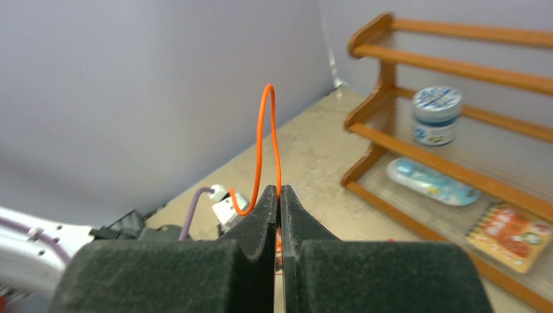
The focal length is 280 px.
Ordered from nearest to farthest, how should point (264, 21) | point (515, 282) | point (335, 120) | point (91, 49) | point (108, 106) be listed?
1. point (515, 282)
2. point (91, 49)
3. point (108, 106)
4. point (264, 21)
5. point (335, 120)

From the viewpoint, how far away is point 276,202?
117mm

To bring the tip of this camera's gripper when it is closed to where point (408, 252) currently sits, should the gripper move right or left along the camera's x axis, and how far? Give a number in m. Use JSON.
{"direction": "right", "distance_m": 0.017}

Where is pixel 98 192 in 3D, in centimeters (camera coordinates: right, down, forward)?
(-46.7, 7.8, 71.4)

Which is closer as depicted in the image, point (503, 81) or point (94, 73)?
point (503, 81)

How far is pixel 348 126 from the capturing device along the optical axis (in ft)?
1.717

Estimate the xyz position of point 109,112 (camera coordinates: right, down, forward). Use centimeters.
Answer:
(-39.2, -11.1, 63.8)

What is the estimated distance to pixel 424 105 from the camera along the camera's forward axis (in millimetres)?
413

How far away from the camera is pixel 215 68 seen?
2.350ft

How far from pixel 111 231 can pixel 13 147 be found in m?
0.400

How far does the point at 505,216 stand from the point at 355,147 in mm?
331

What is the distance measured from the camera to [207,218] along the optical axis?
70.0 cm

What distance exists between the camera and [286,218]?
98 mm

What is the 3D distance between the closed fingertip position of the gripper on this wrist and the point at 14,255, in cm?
36.7

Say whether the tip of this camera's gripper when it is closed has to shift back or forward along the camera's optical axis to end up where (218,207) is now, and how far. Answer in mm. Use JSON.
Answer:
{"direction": "forward", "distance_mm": 244}

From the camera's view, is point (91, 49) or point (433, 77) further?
point (91, 49)

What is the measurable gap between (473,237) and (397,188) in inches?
6.53

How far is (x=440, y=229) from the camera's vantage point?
503mm

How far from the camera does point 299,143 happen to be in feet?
2.562

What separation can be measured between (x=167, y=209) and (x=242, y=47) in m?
0.475

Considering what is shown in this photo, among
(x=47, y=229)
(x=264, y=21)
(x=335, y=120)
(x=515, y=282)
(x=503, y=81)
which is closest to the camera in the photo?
(x=503, y=81)

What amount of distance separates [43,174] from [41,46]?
0.280 metres

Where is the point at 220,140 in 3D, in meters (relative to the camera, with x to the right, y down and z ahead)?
(-0.179, -0.060, 0.825)

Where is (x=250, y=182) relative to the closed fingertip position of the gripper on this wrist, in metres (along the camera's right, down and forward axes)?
(-0.081, 0.041, 0.588)

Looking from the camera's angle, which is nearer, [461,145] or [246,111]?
[461,145]

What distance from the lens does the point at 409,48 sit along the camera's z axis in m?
0.472
